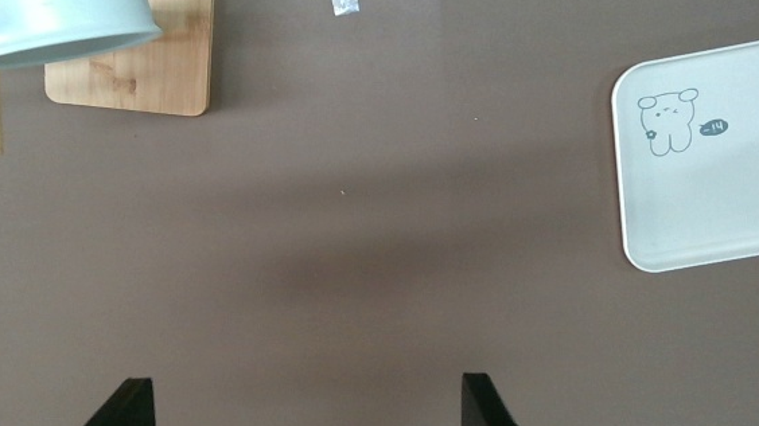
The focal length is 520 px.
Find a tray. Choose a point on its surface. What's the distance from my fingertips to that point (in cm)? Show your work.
Where the fingertips would meet: pixel (311, 386), depth ≈ 16.4 cm
Tray: pixel (692, 116), depth ≈ 51.7 cm
Forward = object depth − fingertip depth = 51.7 − 16.4 = 35.3 cm
Right of the fingertips ≈ 35.8 cm
Down from the fingertips ≈ -13.6 cm
Total distance = √(forward² + right² + down²) = √(35.3² + 35.8² + (-13.6)²) = 52.1 cm
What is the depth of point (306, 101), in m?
0.52
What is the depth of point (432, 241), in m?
0.55
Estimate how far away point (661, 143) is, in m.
0.52
